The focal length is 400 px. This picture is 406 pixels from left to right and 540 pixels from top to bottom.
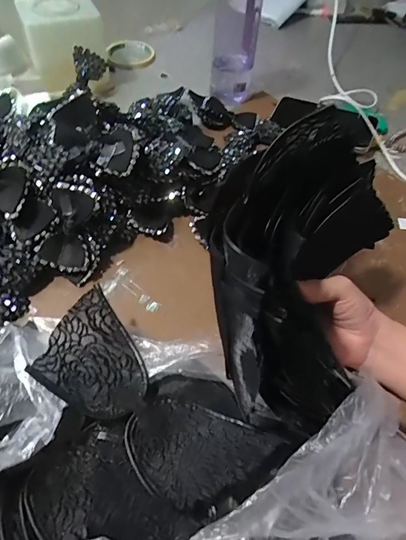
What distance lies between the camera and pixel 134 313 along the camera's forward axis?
1.438 ft

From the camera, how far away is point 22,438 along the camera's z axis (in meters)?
0.284

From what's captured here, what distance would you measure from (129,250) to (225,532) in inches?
12.85

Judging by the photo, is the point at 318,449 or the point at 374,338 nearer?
the point at 318,449

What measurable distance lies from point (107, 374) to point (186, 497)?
11.4 centimetres

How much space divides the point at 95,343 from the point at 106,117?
0.276 meters

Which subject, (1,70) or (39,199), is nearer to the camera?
(39,199)

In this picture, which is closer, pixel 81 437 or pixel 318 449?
pixel 318 449

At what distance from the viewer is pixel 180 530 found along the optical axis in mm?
282

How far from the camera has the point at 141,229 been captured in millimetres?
487

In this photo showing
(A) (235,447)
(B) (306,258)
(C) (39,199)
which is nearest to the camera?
(A) (235,447)

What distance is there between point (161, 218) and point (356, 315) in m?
0.258

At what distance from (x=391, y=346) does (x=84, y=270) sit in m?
0.318

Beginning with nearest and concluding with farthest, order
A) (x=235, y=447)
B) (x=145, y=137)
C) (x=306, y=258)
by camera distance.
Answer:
1. (x=235, y=447)
2. (x=306, y=258)
3. (x=145, y=137)

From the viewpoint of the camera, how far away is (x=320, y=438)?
0.263 m

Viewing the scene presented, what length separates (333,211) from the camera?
0.323 metres

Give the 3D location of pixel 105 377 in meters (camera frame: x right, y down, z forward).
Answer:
(-0.082, 0.091, 0.338)

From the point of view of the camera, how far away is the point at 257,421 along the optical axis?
349 millimetres

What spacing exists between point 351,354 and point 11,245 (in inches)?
14.14

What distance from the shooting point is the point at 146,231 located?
48.5 centimetres

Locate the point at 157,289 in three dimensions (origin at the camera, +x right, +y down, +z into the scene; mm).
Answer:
(-50, 22, 446)

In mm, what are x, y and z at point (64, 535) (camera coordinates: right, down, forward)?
(-93, 178, 269)

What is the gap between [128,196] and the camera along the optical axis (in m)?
0.483
